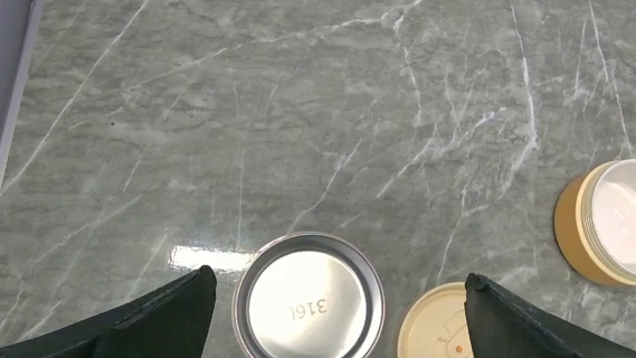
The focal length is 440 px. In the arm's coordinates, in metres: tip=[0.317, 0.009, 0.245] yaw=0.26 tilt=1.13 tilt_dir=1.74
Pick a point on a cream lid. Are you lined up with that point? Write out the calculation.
Cream lid: at (442, 351)
Where the gripper would land if lowered vertically: (299, 311)
Error right in the image ≈ 0.125 m
Error up in the image ≈ -0.031 m
Image right, in the arm's axes = (cos(yaw), sin(yaw)) = (cos(0.26), sin(0.26)) = (0.966, 0.257)
Image up, in the arm's axes = (-sin(yaw), cos(yaw)) = (-0.257, 0.966)
Move = error right × image right + error up × image up = 0.125 × (0.966, 0.257) + (-0.031) × (-0.257, 0.966) = (0.129, 0.002) m
Goal = tip + move = (0.317, 0.009) + (0.129, 0.002) = (0.446, 0.011) m
Distance to move = √(0.129² + 0.002²) = 0.129 m
Lined up (within 0.02 m)? 0.129 ≥ 0.02, so no
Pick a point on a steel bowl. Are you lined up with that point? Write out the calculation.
Steel bowl: at (310, 308)
Where the gripper would land if lowered vertically: (299, 311)
Error right in the image ≈ 0.008 m
Error up in the image ≈ 0.003 m
Image right, in the arm's axes = (cos(yaw), sin(yaw)) = (cos(0.26), sin(0.26)) = (0.966, 0.257)
Image up, in the arm's axes = (-sin(yaw), cos(yaw)) = (-0.257, 0.966)
Move = error right × image right + error up × image up = 0.008 × (0.966, 0.257) + 0.003 × (-0.257, 0.966) = (0.007, 0.005) m
Goal = tip + move = (0.317, 0.009) + (0.007, 0.005) = (0.324, 0.014) m
Distance to move = √(0.007² + 0.005²) = 0.009 m
Lined up (within 0.02 m)? 0.009 < 0.02, so yes
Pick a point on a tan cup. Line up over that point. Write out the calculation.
Tan cup: at (632, 220)
Where the gripper would land if lowered vertically: (299, 311)
Error right in the image ≈ 0.320 m
Error up in the image ≈ 0.093 m
Image right, in the arm's axes = (cos(yaw), sin(yaw)) = (cos(0.26), sin(0.26)) = (0.966, 0.257)
Image up, in the arm's axes = (-sin(yaw), cos(yaw)) = (-0.257, 0.966)
Move = error right × image right + error up × image up = 0.320 × (0.966, 0.257) + 0.093 × (-0.257, 0.966) = (0.285, 0.172) m
Goal = tip + move = (0.317, 0.009) + (0.285, 0.172) = (0.602, 0.181) m
Distance to move = √(0.285² + 0.172²) = 0.333 m
Lined up before the move (within 0.02 m)? 0.333 ≥ 0.02, so no
